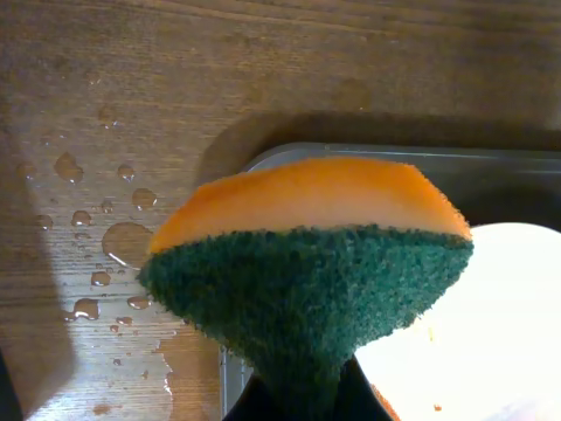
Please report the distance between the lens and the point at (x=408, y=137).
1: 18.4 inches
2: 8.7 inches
2
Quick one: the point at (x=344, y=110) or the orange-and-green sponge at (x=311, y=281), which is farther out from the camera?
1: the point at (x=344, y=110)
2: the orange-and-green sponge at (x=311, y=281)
1
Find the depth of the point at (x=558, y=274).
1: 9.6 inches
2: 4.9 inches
1
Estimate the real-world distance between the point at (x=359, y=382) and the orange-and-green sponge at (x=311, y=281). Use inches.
0.8 inches
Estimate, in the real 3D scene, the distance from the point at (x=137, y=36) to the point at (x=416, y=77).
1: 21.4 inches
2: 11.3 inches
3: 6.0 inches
3
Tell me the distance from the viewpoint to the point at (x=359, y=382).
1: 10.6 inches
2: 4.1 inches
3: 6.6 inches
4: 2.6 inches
4
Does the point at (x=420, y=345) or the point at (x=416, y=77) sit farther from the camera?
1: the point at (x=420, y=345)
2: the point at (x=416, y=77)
1
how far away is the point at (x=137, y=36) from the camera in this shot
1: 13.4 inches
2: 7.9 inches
2
